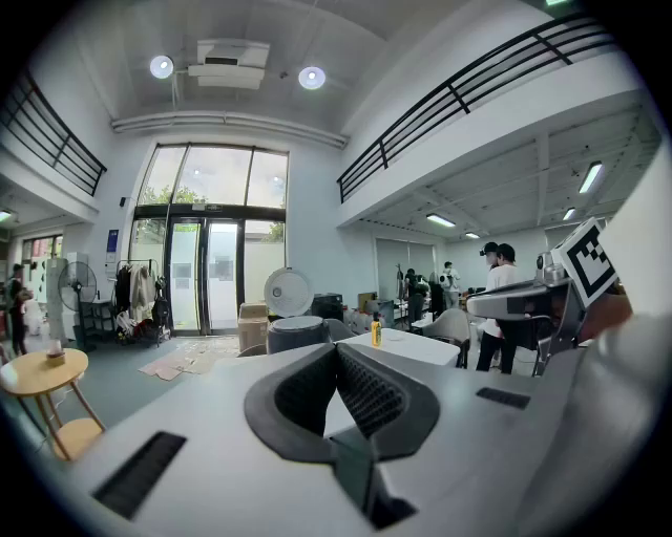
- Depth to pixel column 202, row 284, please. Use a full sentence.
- Along the camera's viewing axis, pixel column 202, row 284 is 3242 millimetres out.
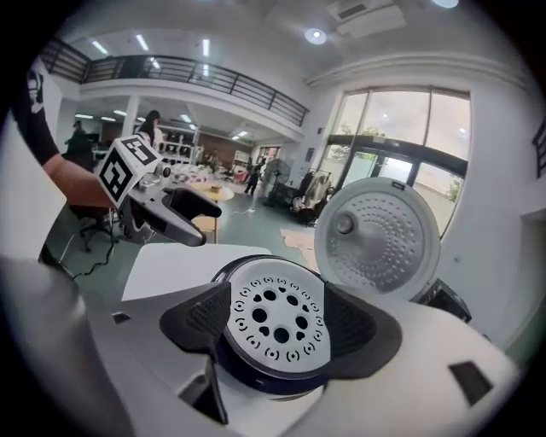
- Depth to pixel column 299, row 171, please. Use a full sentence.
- Along the camera's viewing axis, pixel column 299, row 171 is 4998 millimetres out.
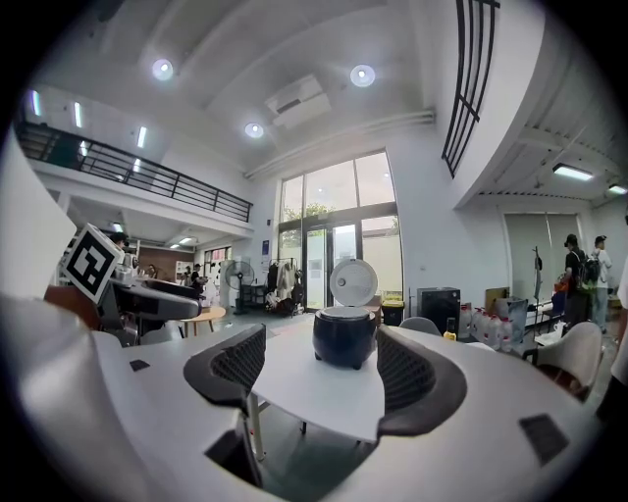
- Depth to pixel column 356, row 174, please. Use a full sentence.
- Along the camera's viewing axis, pixel column 356, row 174 is 4608 millimetres out.
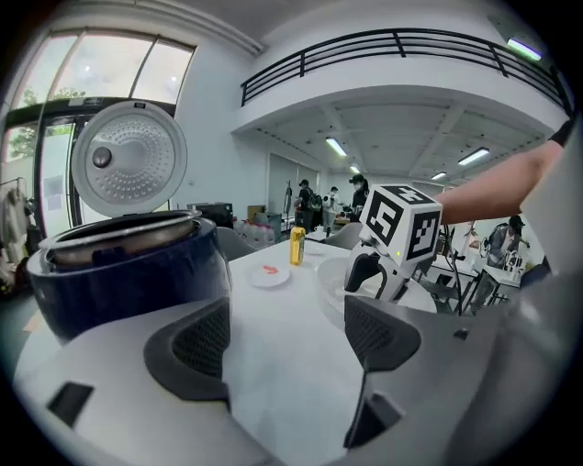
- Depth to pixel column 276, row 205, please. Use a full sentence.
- Along the camera's viewing axis, pixel column 276, row 205 is 5215 millimetres out.
